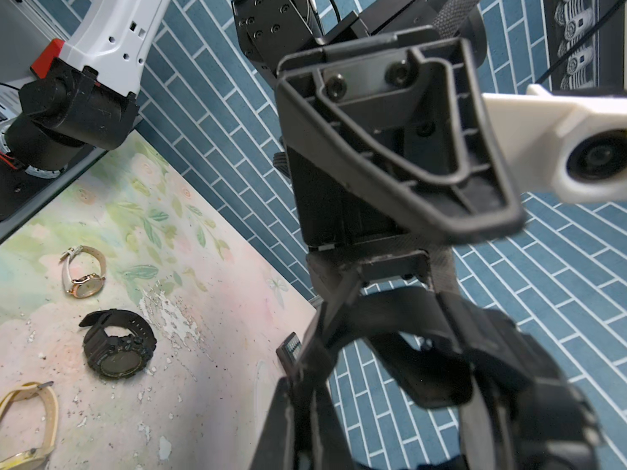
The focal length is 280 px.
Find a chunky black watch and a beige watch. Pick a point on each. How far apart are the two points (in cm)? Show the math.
Chunky black watch: pixel (117, 356), depth: about 30.8 cm
Beige watch: pixel (89, 284), depth: about 33.6 cm
Gap in the image plane: about 8.5 cm
Depth gap = 33.6 - 30.8 = 2.8 cm
Distance = sqrt(gap in the image plane^2 + depth gap^2) = sqrt(8.5^2 + 2.8^2) = 8.9 cm
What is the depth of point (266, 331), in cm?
64.9
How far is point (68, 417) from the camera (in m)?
0.272
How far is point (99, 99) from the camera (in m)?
0.307
